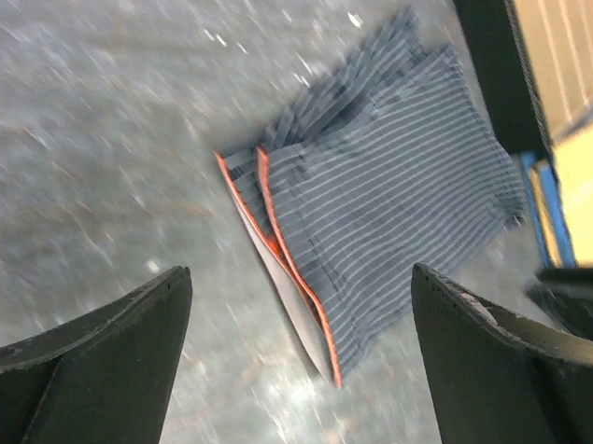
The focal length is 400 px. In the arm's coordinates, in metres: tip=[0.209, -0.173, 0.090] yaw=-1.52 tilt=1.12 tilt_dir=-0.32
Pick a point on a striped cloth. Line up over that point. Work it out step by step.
Striped cloth: pixel (376, 181)
Spot straight below the gripper: (209, 274)
Offset right in the picture ≈ 0.127 m
Offset up in the picture ≈ 0.067 m
Picture right, in the arm's axes = (cos(yaw), sin(yaw)) = (cos(-1.52), sin(-1.52)) = (0.051, -0.999)
Picture up, in the arm's axes = (-sin(yaw), cos(yaw)) = (0.999, 0.051)
Move = offset right × picture right + offset up × picture up = 0.127 × (0.051, -0.999) + 0.067 × (0.999, 0.051) = (0.073, -0.123) m
Target = tip + move = (0.209, -0.173) + (0.073, -0.123) = (0.282, -0.296) m
Length of the move = √(0.073² + (-0.123)²) = 0.143 m
Lined up before moving (within 0.02 m)? 0.143 ≥ 0.02, so no
